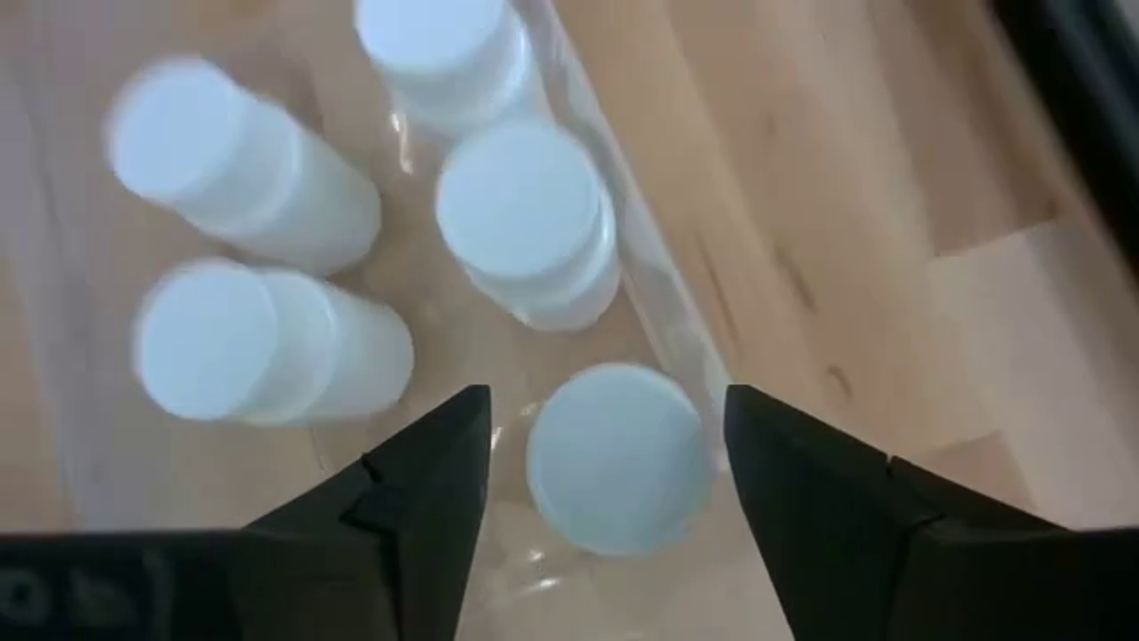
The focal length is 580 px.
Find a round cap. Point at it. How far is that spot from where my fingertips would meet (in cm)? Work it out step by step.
Where the fingertips would meet: pixel (623, 417), depth ≈ 10.9 cm
Round cap: pixel (207, 314), depth ≈ 13.0 cm
Ahead = object depth − fingertip depth = 13.0 − 10.9 = 2.1 cm
Right of the fingertips ≈ -9.2 cm
Down from the fingertips ≈ -1.9 cm
Total distance = √(ahead² + right² + down²) = √(2.1² + (-9.2)² + (-1.9)²) = 9.6 cm
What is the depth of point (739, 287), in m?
0.187
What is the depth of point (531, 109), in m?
0.167
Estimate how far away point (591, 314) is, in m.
0.176
